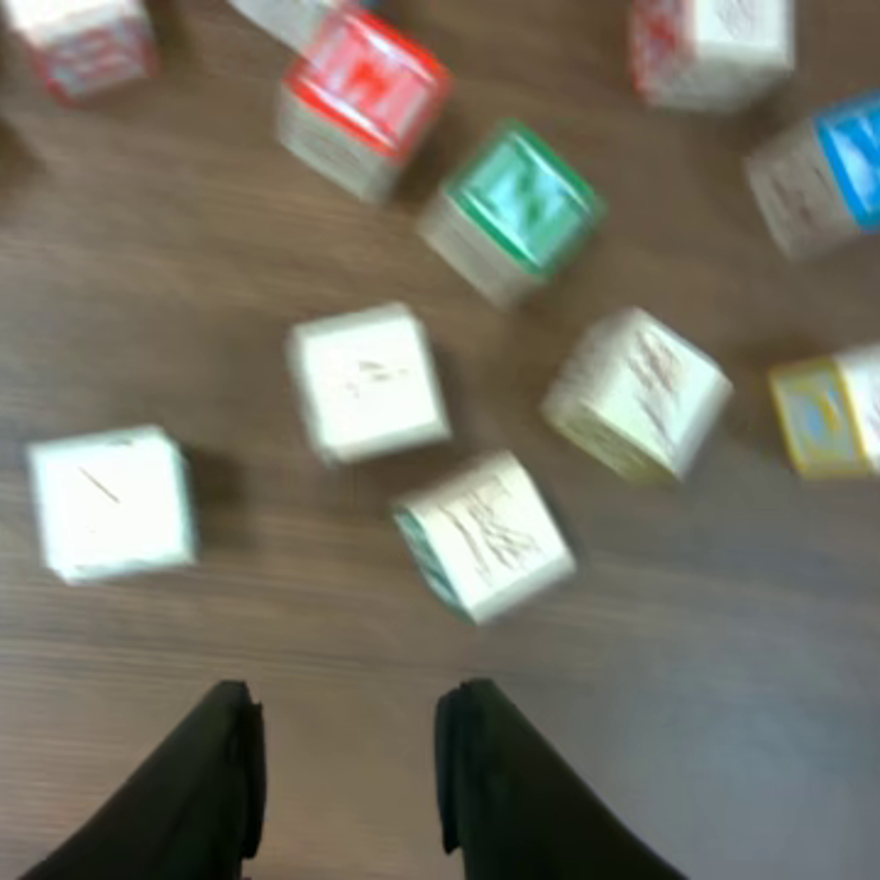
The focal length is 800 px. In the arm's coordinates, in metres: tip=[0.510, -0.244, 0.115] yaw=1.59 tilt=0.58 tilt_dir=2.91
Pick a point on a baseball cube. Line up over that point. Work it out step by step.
Baseball cube: pixel (866, 414)
Spot straight below the gripper: (285, 609)
Gap right in the picture: about 0.157 m
Gap up in the picture: about 0.054 m
Picture right, in the arm's axes = (cos(yaw), sin(yaw)) = (cos(1.59), sin(1.59)) = (-0.019, 1.000)
Picture up, in the arm's axes = (-sin(yaw), cos(yaw)) = (-1.000, -0.019)
Move = gap right * picture right + gap up * picture up = 0.157 * (-0.019, 1.000) + 0.054 * (-1.000, -0.019) = (-0.057, 0.156) m
New position = tip + move = (0.510, -0.244) + (-0.057, 0.156) = (0.453, -0.088) m
Length of the move = sqrt((-0.057)^2 + 0.156^2) = 0.166 m
Lined up already (within 0.02 m)? 0.166 >= 0.02, so no
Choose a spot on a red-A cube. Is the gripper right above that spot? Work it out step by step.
Red-A cube: pixel (367, 86)
Spot straight below the gripper: (285, 609)
Gap right in the picture: about 0.017 m
Gap up in the picture: about 0.133 m
Picture right, in the arm's axes = (cos(yaw), sin(yaw)) = (cos(1.59), sin(1.59)) = (-0.019, 1.000)
Picture up, in the arm's axes = (-sin(yaw), cos(yaw)) = (-1.000, -0.019)
Move = gap right * picture right + gap up * picture up = 0.017 * (-0.019, 1.000) + 0.133 * (-1.000, -0.019) = (-0.133, 0.014) m
New position = tip + move = (0.510, -0.244) + (-0.133, 0.014) = (0.377, -0.230) m
Length of the move = sqrt((-0.133)^2 + 0.014^2) = 0.134 m
Lined up (within 0.02 m)? 0.134 >= 0.02, so no
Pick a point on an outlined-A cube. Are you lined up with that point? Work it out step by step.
Outlined-A cube: pixel (514, 211)
Spot straight below the gripper: (285, 609)
Gap right in the picture: about 0.055 m
Gap up in the picture: about 0.104 m
Picture right, in the arm's axes = (cos(yaw), sin(yaw)) = (cos(1.59), sin(1.59)) = (-0.019, 1.000)
Picture up, in the arm's axes = (-sin(yaw), cos(yaw)) = (-1.000, -0.019)
Move = gap right * picture right + gap up * picture up = 0.055 * (-0.019, 1.000) + 0.104 * (-1.000, -0.019) = (-0.105, 0.053) m
New position = tip + move = (0.510, -0.244) + (-0.105, 0.053) = (0.405, -0.191) m
Length of the move = sqrt((-0.105)^2 + 0.053^2) = 0.118 m
Lined up (within 0.02 m)? 0.118 >= 0.02, so no
